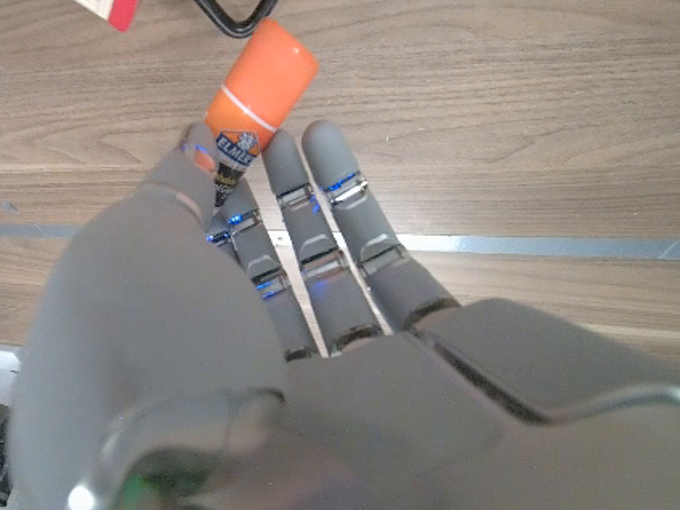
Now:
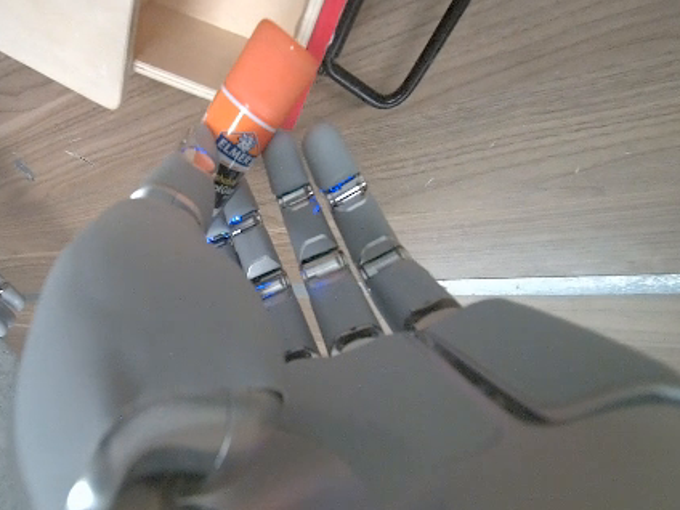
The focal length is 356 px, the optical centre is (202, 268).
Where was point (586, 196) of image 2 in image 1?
[389, 162]
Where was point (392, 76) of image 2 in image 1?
[247, 5]
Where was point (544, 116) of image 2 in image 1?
[369, 81]
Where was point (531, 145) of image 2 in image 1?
[357, 108]
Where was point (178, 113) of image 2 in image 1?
out of view
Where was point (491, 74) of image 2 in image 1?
[333, 27]
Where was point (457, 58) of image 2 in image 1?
[307, 1]
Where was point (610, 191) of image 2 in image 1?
[405, 160]
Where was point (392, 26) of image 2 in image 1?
out of view
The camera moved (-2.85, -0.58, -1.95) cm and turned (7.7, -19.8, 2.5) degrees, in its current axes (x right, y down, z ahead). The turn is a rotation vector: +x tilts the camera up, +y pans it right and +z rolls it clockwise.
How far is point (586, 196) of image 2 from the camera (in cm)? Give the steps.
In image 1: (389, 162)
Lens distortion: small, but non-square pixels can throw off triangulation
Estimated depth ≈ 24.4 cm
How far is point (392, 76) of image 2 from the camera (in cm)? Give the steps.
In image 1: (247, 5)
Lens distortion: small, but non-square pixels can throw off triangulation
Estimated depth ≈ 24.5 cm
